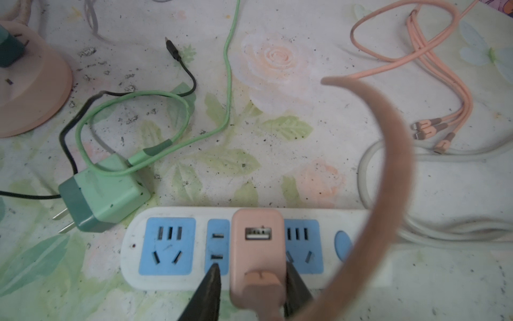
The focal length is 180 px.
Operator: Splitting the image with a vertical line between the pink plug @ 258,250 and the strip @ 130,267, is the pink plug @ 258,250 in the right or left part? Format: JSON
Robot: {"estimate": "right"}
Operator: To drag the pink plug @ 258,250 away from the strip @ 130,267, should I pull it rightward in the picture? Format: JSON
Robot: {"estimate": "yes"}
